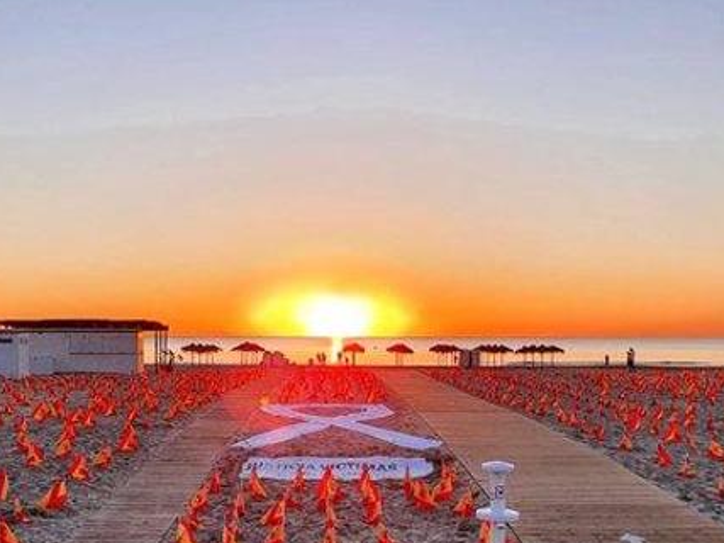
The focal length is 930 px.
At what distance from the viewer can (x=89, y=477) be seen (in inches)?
794

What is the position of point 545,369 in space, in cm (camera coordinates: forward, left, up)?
(7514, -1466, -785)

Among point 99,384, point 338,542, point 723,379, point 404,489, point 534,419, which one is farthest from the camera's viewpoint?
point 723,379

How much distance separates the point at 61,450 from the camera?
22.3 metres

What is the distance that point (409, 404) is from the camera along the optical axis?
36.3 m

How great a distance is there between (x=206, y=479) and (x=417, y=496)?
510 cm

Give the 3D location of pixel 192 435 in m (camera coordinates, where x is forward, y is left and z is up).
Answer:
(26.05, 4.78, -4.61)

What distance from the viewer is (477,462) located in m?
21.5

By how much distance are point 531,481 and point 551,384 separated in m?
32.2

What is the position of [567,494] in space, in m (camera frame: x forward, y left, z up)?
(17.62, -3.86, -4.21)

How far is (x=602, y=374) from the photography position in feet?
205

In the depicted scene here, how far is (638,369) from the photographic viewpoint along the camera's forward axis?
75230 millimetres

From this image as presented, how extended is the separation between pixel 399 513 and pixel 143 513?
15.4 ft

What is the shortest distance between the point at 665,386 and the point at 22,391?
31167 mm

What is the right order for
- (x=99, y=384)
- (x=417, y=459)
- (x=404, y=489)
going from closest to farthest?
(x=404, y=489)
(x=417, y=459)
(x=99, y=384)

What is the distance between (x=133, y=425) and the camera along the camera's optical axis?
90.8 ft

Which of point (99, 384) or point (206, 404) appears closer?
point (206, 404)

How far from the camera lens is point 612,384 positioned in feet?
165

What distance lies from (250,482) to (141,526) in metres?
3.45

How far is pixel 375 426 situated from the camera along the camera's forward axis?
28.7 metres

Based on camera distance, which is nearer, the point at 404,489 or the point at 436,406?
the point at 404,489

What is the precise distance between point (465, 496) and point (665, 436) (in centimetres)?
1110

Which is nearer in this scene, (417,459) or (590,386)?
(417,459)
